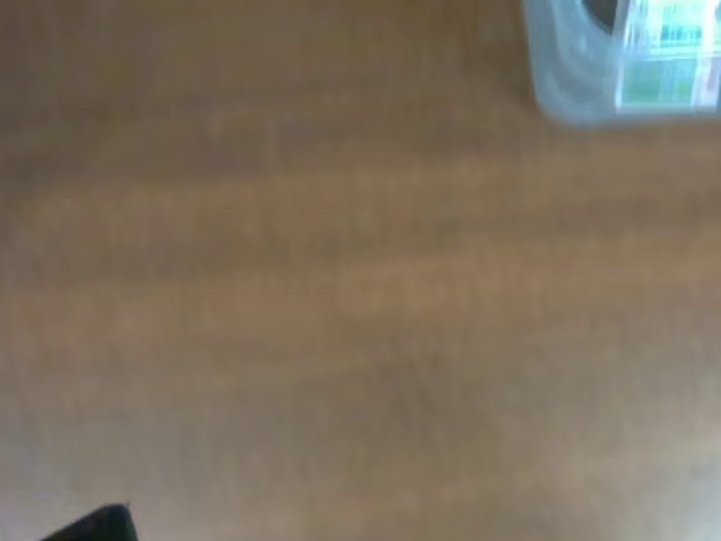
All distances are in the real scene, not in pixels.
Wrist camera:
The spot at (148, 114) to the spot at (82, 491), how far? Round it.
Approx. 7 inches.
Let me know the depth of the spot at (235, 23). Round it.
Approx. 14 inches.
Camera distance of the spot at (82, 491)? Round it.
Approx. 13 inches.
What distance separates the spot at (235, 23) from the spot at (223, 69)? Round it.
Approx. 1 inch.
Compute the depth of the spot at (148, 114) in camera coordinates. Round it.
Approx. 13 inches.
Distance of the spot at (533, 39) from the lens? Round it.
Approx. 12 inches.
If I drew a straight line from the spot at (533, 39) to the spot at (367, 465), how long would it be? Round it.
Approx. 9 inches.
